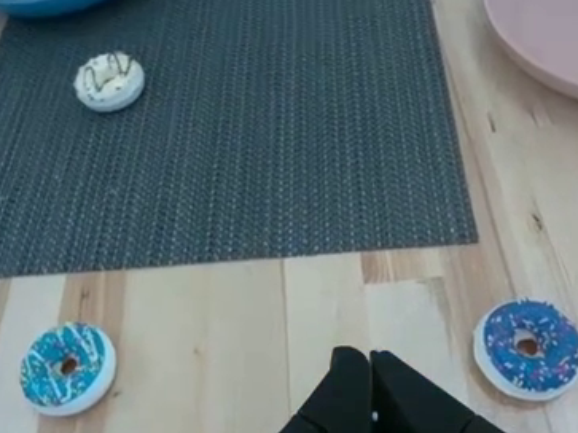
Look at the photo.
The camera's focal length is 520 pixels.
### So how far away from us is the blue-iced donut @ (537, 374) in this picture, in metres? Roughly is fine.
The estimated depth of the blue-iced donut @ (537, 374) from the camera is 0.24 m.

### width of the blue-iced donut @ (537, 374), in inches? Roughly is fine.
From the image, the width of the blue-iced donut @ (537, 374) is estimated at 2 in.

